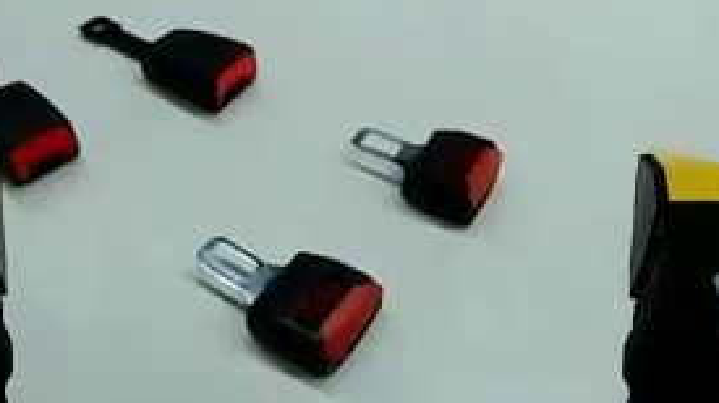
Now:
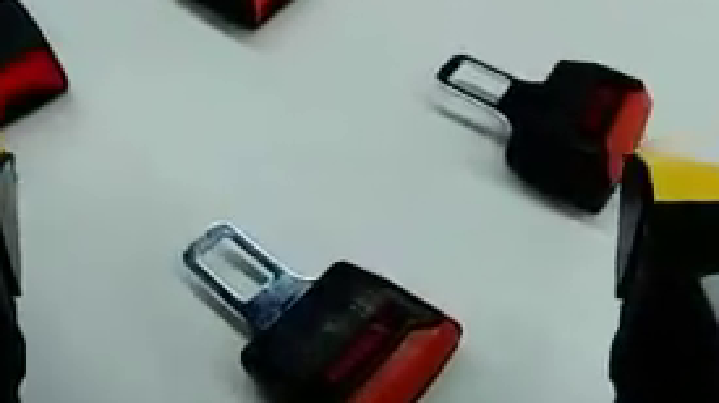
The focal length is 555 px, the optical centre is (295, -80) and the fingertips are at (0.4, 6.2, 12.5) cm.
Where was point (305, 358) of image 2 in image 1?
[286, 310]
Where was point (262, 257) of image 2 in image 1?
[250, 254]
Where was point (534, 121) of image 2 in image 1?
[418, 169]
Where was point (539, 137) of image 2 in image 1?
[422, 179]
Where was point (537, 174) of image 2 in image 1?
[423, 202]
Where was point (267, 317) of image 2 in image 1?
[255, 291]
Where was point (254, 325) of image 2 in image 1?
[245, 297]
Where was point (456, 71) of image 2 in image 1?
[364, 139]
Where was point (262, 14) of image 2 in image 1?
[222, 101]
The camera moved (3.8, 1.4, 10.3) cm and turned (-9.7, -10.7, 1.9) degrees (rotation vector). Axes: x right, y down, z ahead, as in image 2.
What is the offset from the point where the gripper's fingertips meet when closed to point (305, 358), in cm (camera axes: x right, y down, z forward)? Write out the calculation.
Same point in image 1: (286, 310)
Lens distortion: noticeable, but triangulation still works here
Without the rotation = (286, 310) rotated by (9.7, 10.7, -1.9) degrees = (397, 187)
Disparity in y = 187 - 358 = -171 px
Pixels from centre = 187 - (-80) = 267 px
Depth = (focal length * move down - pixels from centre * move ahead) / disparity = (555 * 1.4 - 267 * 10.3) / (-171) = (777 - 2750.1) / (-171) = -1973.1 / (-171) = 11.5 cm
Right of the camera ≈ 0.3 cm
Down from the camera ≈ 11.8 cm
From the fingertips = (right, down, depth) - fingertips = (0.3, 11.8, 11.5) - (0.4, 6.2, 12.5) = (-0.1, 5.6, -1.0) cm
Between the fingers? no
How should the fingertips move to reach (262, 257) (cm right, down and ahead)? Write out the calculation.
Same point in image 1: (250, 254)
Lens distortion: too large to triangulate
Depth ≈ 15.7 cm
Right of the camera ≈ -1.1 cm
Down from the camera ≈ 11.1 cm
From the fingertips = (right, down, depth) - fingertips = (-1.1, 11.1, 15.7) - (0.4, 6.2, 12.5) = (-1.5, 4.9, 3.2) cm
Between the fingers? no
